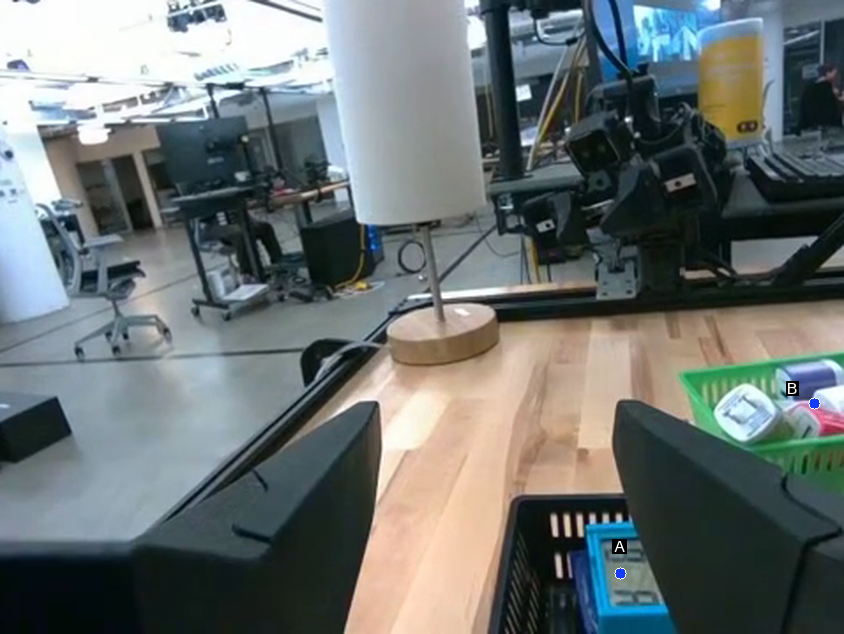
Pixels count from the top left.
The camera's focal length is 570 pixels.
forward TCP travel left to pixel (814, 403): 0.21 meters
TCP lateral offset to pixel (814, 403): right by 0.21 meters
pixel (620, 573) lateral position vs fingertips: right by 0.07 meters
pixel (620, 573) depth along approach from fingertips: 0.10 meters
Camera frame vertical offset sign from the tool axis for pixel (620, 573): down
